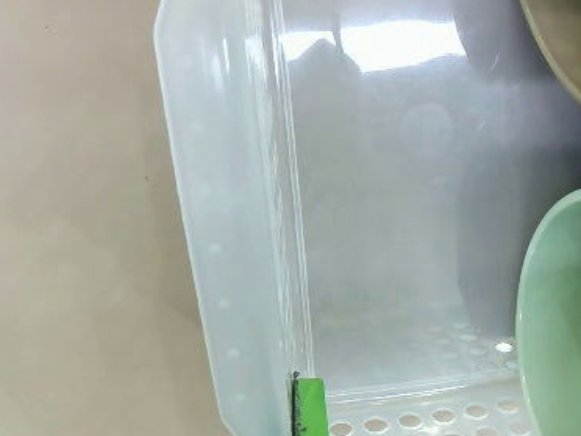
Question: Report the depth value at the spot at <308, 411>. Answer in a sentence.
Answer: It's 0.126 m away.

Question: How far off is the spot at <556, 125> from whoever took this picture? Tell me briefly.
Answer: Looks like 0.175 m.

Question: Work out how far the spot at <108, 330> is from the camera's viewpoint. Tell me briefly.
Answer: Estimated at 0.178 m.

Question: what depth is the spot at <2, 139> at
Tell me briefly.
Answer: Roughly 0.156 m from the viewpoint.

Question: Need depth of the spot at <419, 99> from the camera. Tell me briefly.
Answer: Around 0.171 m.

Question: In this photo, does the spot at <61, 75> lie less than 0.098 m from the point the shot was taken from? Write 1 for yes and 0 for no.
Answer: 0

